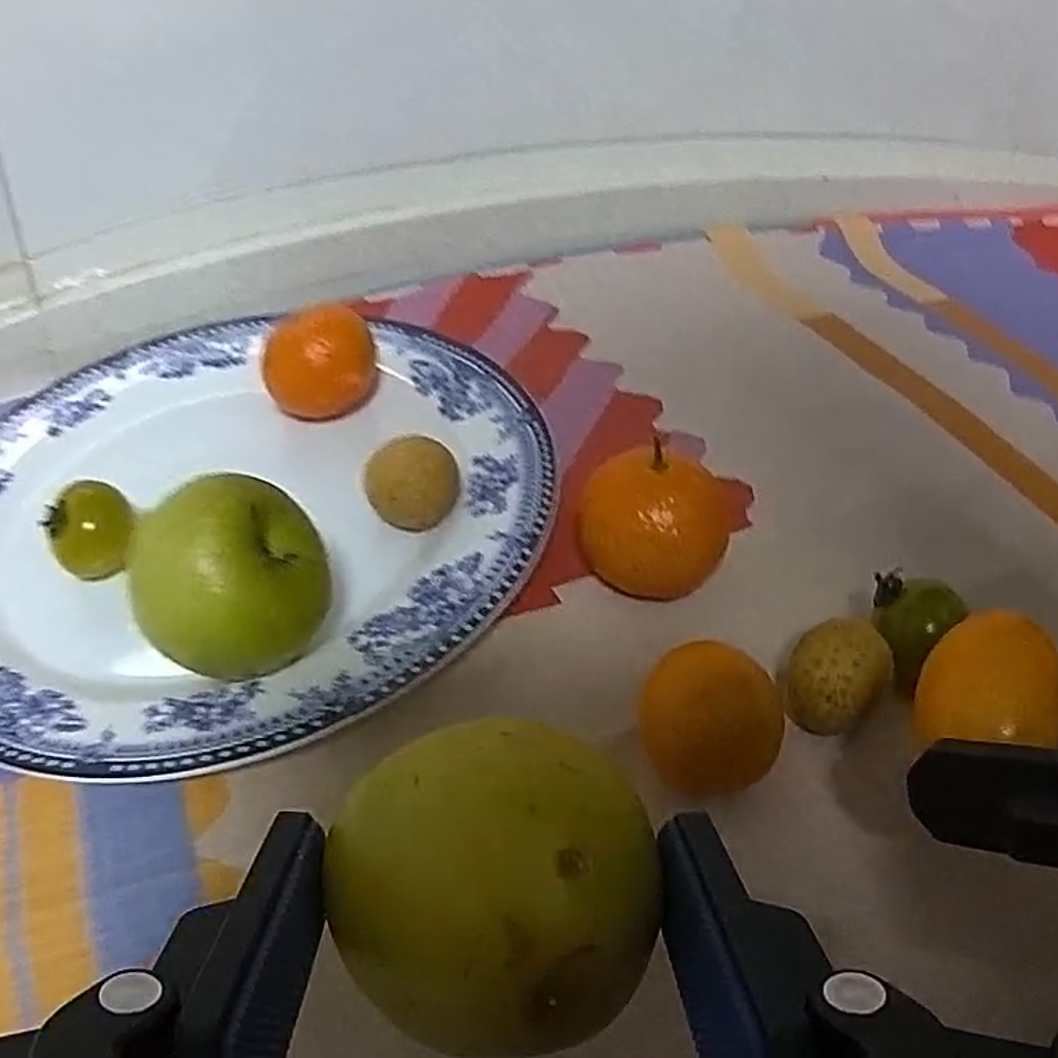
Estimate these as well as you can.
Input: teleop here, will the green apple fit between the pads at 10 cm open?
Output: Yes.
Input: Width of the brown round fruit located at (410,483) please.
Output: 2.7 cm wide.
Input: I'd like the distance from the camera to the small yellowish fruit located at (838,675).
Output: Approximately 18.1 cm.
Input: The small green tomato and the large yellow-green fruit located at (493,886): which one is nearer to the camera?
Output: The nearer one is the large yellow-green fruit.
Input: I'd like the distance from the camera to the tangerine.
Output: 27.2 cm or so.
